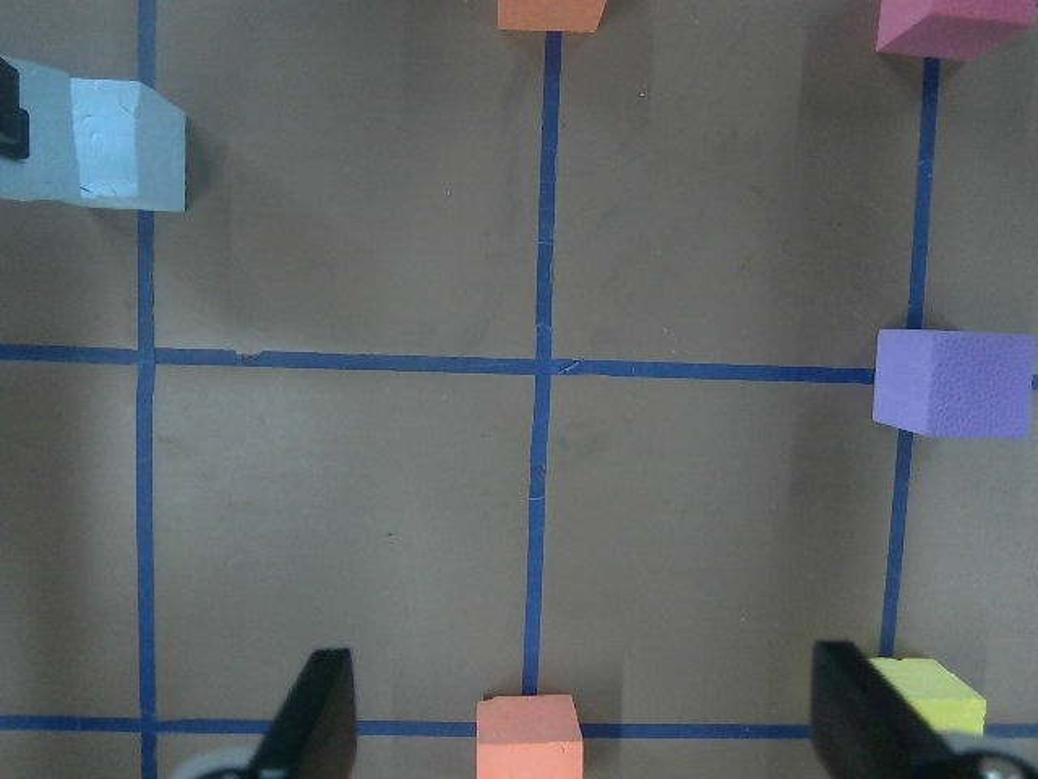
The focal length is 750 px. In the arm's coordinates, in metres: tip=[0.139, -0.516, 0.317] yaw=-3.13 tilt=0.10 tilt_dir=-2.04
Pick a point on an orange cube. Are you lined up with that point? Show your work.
Orange cube: at (527, 737)
Going straight down, the gripper lands at: (521, 467)
Gap right in the image ≈ -0.002 m
Gap up in the image ≈ -0.154 m
Image right, in the arm's axes = (cos(yaw), sin(yaw)) = (cos(-3.13), sin(-3.13)) = (-1.000, -0.012)
Image up, in the arm's axes = (-sin(yaw), cos(yaw)) = (0.012, -1.000)
Move = gap right × image right + gap up × image up = -0.002 × (-1.000, -0.012) + (-0.154) × (0.012, -1.000) = (0.000, 0.154) m
Goal = tip + move = (0.139, -0.516) + (0.000, 0.154) = (0.139, -0.362) m
Length of the move = √(0.000² + 0.154²) = 0.154 m
Lined up (within 0.02 m)? 0.154 ≥ 0.02, so no
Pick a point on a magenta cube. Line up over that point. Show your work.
Magenta cube: at (920, 28)
Going straight down, the gripper lands at: (521, 467)
Gap right in the image ≈ 0.231 m
Gap up in the image ≈ 0.249 m
Image right, in the arm's axes = (cos(yaw), sin(yaw)) = (cos(-3.13), sin(-3.13)) = (-1.000, -0.012)
Image up, in the arm's axes = (-sin(yaw), cos(yaw)) = (0.012, -1.000)
Move = gap right × image right + gap up × image up = 0.231 × (-1.000, -0.012) + 0.249 × (0.012, -1.000) = (-0.228, -0.252) m
Goal = tip + move = (0.139, -0.516) + (-0.228, -0.252) = (-0.089, -0.768) m
Length of the move = √((-0.228)² + (-0.252)²) = 0.340 m
Lined up already (within 0.02 m)? 0.340 ≥ 0.02, so no
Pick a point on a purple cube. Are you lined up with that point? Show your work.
Purple cube: at (946, 385)
Going straight down, the gripper lands at: (521, 467)
Gap right in the image ≈ 0.237 m
Gap up in the image ≈ 0.047 m
Image right, in the arm's axes = (cos(yaw), sin(yaw)) = (cos(-3.13), sin(-3.13)) = (-1.000, -0.012)
Image up, in the arm's axes = (-sin(yaw), cos(yaw)) = (0.012, -1.000)
Move = gap right × image right + gap up × image up = 0.237 × (-1.000, -0.012) + 0.047 × (0.012, -1.000) = (-0.236, -0.050) m
Goal = tip + move = (0.139, -0.516) + (-0.236, -0.050) = (-0.097, -0.566) m
Length of the move = √((-0.236)² + (-0.050)²) = 0.241 m
Lined up (within 0.02 m)? 0.241 ≥ 0.02, so no
